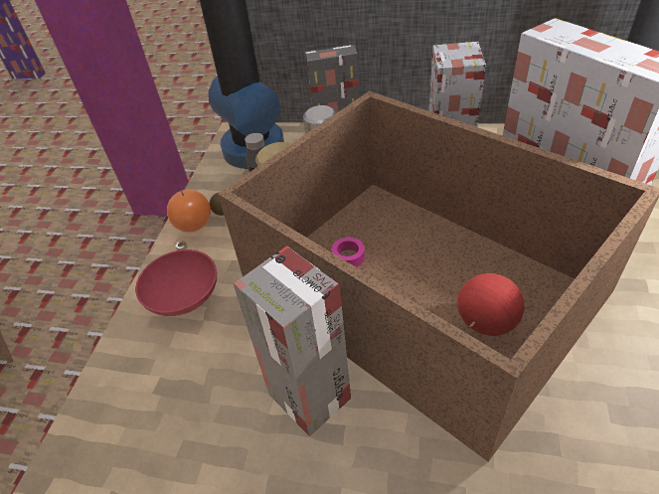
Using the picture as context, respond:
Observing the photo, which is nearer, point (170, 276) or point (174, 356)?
point (174, 356)

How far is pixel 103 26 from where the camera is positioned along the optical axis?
1.600 meters

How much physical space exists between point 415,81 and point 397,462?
85.8cm

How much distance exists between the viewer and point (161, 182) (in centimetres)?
203.0

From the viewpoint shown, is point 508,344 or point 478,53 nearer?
point 508,344

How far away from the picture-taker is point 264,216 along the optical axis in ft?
1.976

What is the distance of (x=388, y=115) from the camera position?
2.529 feet

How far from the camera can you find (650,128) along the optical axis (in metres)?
0.583

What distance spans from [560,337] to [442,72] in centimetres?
41.4

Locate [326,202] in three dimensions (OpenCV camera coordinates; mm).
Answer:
(-5, -70, 810)

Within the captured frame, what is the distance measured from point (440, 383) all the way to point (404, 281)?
224 mm

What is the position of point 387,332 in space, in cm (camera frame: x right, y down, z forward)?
(6.0, 9.0, 54.3)

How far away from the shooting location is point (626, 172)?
2.067ft

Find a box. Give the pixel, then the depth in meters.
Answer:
[297, 336], 0.459 meters

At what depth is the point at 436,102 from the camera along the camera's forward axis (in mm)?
784

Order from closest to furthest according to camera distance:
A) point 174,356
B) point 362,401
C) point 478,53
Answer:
point 362,401 → point 174,356 → point 478,53

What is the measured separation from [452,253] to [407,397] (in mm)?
247

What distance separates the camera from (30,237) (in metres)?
2.144

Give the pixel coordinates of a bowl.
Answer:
[176, 282]
